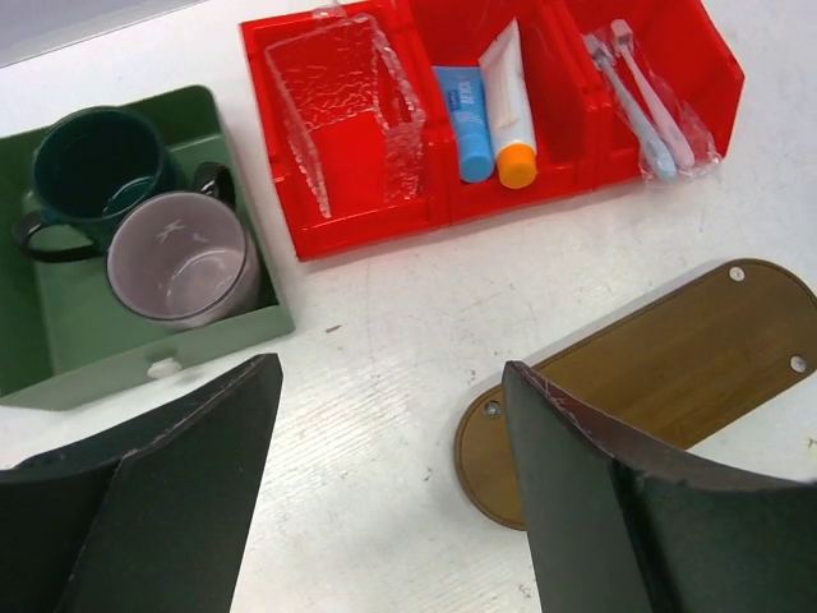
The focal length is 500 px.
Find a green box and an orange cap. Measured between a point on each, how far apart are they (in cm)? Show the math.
Green box: pixel (74, 350), depth: about 37.6 cm
Orange cap: pixel (517, 158), depth: about 35.7 cm
Gap in the image plane: about 35.8 cm
Depth gap = 37.6 - 35.7 = 1.9 cm
Straight-line distance = sqrt(gap in the image plane^2 + depth gap^2) = sqrt(35.8^2 + 1.9^2) = 35.9 cm
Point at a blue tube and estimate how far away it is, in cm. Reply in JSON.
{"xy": [461, 83], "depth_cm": 42.5}
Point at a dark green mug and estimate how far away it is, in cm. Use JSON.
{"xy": [104, 160], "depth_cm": 36.5}
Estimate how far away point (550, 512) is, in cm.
9.7
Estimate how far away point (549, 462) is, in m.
0.097
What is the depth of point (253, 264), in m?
0.326
